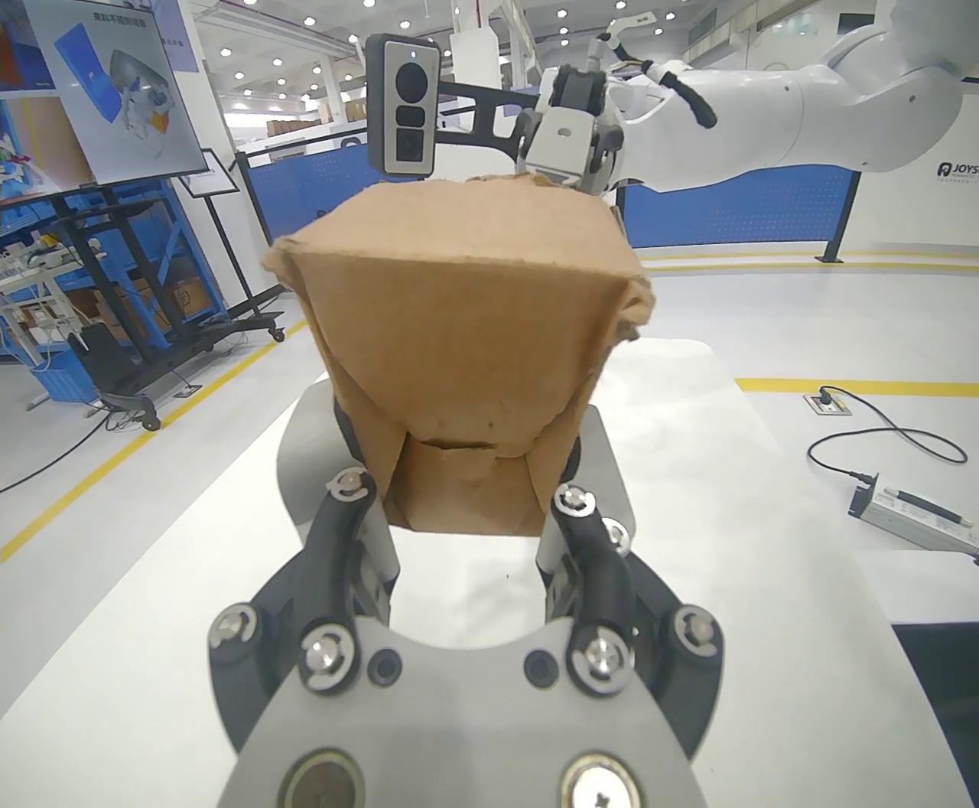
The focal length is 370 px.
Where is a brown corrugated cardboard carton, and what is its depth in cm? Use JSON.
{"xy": [467, 315], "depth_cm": 7.7}
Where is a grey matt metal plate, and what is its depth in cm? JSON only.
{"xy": [460, 733], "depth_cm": 4.9}
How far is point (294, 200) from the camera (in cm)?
294.8
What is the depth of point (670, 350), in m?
0.55
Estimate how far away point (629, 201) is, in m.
2.47
